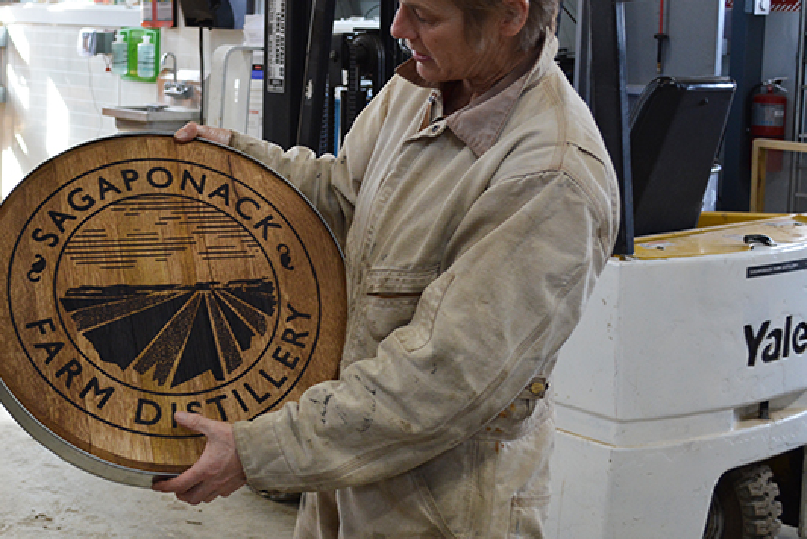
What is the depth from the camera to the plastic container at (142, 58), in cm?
771.9
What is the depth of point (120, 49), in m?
7.80
